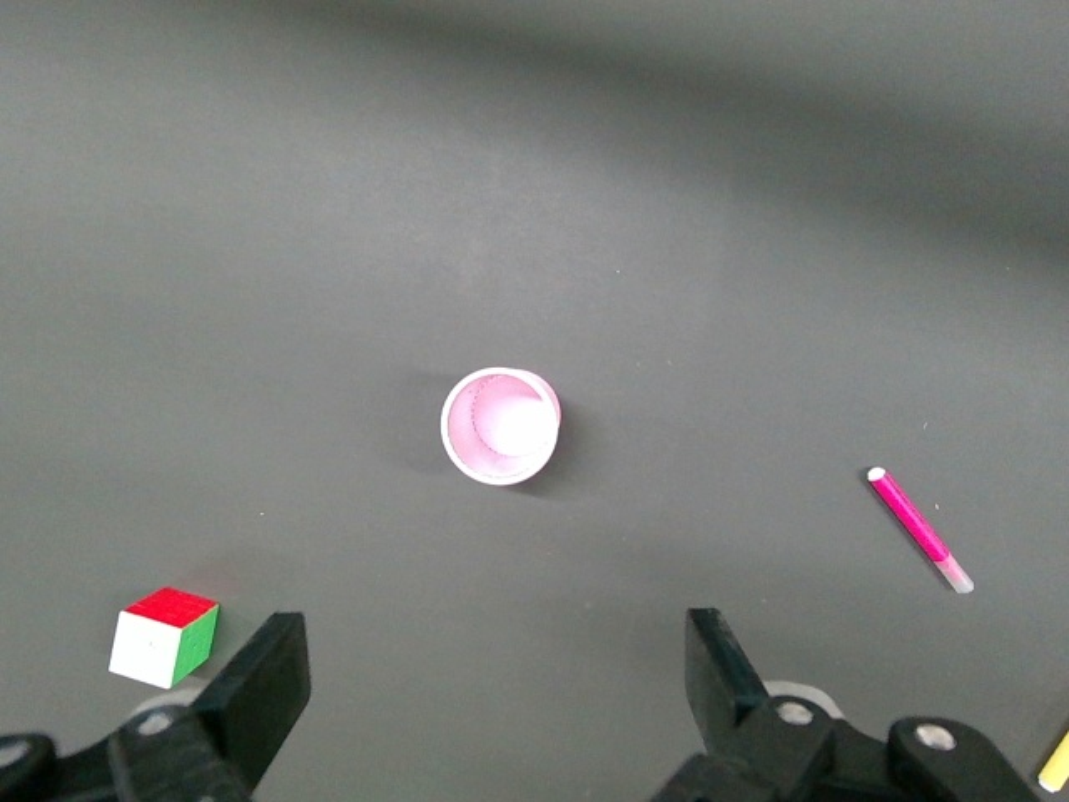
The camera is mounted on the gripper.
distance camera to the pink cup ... 0.573 meters.
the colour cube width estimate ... 0.085 meters.
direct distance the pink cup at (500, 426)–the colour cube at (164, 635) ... 0.348 meters.
